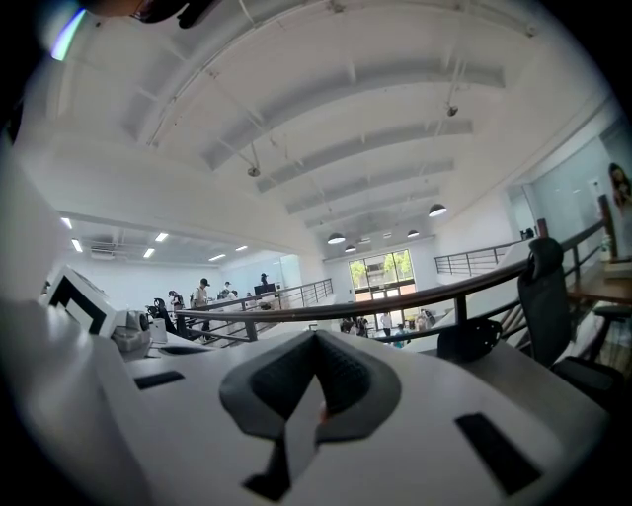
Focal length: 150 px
<question>how far is the dark curved metal railing at (395, 301) from the white beamed ceiling at (326, 127) in real life
A rough figure will do.</question>
<answer>3.0 m</answer>
<question>Please report the distance between the lens and the white beamed ceiling at (326, 127). A rough figure will do.</question>
<answer>2.2 m</answer>
<question>camera to the dark curved metal railing at (395, 301) distance pls
A rough figure will do.</question>
<answer>0.7 m</answer>
<question>distance from camera to pixel (391, 279)? A rough figure will do.</question>
<answer>6.0 m</answer>
<question>which one is more distant pixel (348, 223) or pixel (306, 210)</question>
<answer>pixel (348, 223)</answer>
